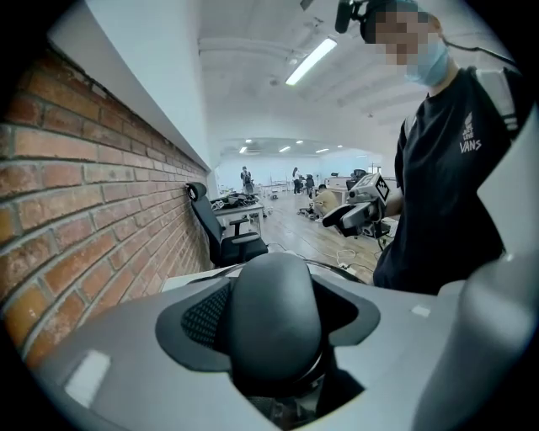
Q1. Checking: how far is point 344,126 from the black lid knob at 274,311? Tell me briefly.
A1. Around 4.37 meters.

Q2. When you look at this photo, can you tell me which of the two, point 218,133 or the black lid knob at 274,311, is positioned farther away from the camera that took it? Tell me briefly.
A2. Point 218,133.

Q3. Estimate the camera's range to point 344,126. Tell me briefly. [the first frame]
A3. About 2.86 meters from the camera.

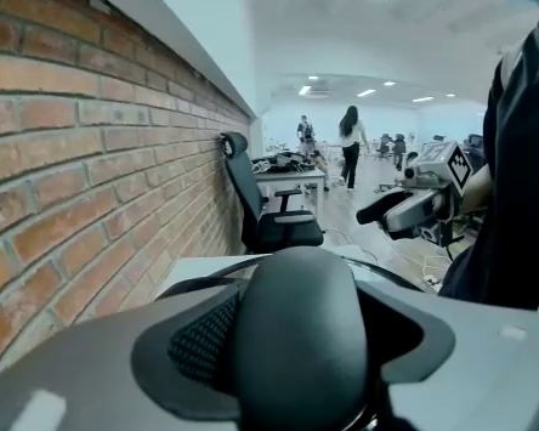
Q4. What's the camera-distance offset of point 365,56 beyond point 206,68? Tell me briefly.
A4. Just about 1.29 meters.

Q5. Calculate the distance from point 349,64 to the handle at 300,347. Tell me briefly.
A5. About 3.24 meters apart.

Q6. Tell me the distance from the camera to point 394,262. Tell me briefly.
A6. 1.50 meters or so.

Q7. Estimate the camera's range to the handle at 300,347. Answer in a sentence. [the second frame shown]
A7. The camera is 0.07 meters from the handle at 300,347.

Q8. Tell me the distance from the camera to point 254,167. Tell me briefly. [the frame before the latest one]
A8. Somewhere near 5.18 meters.

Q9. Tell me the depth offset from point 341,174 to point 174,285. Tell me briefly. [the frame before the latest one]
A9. Just about -4.13 meters.

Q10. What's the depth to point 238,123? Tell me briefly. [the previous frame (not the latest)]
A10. About 2.34 meters from the camera.

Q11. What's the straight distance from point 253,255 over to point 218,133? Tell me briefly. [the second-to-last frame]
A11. About 2.57 meters, straight-line.

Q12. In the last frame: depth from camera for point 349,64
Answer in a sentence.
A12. Its depth is about 2.03 meters.

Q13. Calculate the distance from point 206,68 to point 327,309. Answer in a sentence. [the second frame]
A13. I'd say 0.90 meters.

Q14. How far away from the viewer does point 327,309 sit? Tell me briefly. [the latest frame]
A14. Looks like 0.09 meters.

